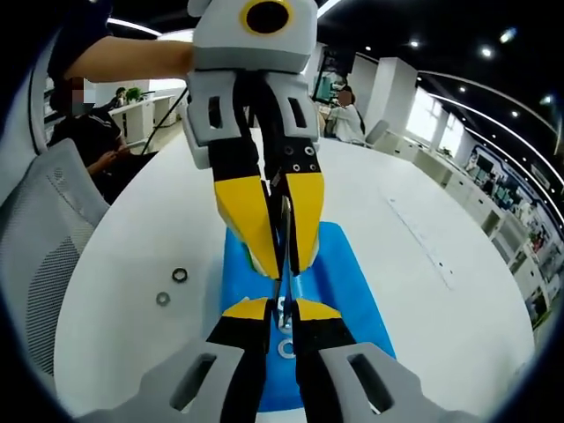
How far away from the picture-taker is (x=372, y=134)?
1858 mm

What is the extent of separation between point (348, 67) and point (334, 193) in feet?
5.63

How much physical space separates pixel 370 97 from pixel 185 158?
15.224 feet

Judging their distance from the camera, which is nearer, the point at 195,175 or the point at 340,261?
the point at 340,261

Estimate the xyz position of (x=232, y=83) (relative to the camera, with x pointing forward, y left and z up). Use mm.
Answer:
(92, 33, 83)

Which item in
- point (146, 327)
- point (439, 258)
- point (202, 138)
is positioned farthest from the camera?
point (439, 258)

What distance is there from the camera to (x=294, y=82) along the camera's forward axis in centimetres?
10.7

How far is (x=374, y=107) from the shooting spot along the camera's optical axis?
3.30m

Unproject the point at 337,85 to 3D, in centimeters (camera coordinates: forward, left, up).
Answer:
(154.0, -54.9, 135.3)

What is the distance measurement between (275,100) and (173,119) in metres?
4.39

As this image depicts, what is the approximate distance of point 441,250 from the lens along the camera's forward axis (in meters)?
0.29

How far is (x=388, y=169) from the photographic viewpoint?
0.63 metres

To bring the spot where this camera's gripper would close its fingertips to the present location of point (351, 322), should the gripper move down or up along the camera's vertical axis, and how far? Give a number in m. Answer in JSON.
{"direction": "down", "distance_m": 0.041}

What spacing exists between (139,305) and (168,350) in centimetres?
5.8

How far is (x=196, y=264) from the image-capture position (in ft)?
0.62

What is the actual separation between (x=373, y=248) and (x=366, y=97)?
4.63 metres

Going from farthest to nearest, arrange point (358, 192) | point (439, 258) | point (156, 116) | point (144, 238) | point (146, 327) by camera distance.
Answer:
point (156, 116) > point (358, 192) > point (439, 258) > point (144, 238) > point (146, 327)

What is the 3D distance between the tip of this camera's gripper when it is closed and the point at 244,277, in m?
0.07

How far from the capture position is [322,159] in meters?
0.53

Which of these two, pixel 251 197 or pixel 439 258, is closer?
pixel 251 197

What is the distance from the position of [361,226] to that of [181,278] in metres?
0.28

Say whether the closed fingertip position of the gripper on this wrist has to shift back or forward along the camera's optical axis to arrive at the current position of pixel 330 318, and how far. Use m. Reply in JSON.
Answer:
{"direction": "back", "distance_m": 0.044}

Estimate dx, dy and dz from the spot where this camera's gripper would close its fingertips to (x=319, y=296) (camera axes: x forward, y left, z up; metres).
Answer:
(0.060, -0.034, -0.025)

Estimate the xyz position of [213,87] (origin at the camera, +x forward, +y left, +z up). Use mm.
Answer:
(87, 43, 77)

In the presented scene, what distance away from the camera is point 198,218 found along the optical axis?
247 mm

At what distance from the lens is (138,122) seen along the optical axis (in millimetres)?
2112

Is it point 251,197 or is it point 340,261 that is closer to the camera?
point 251,197
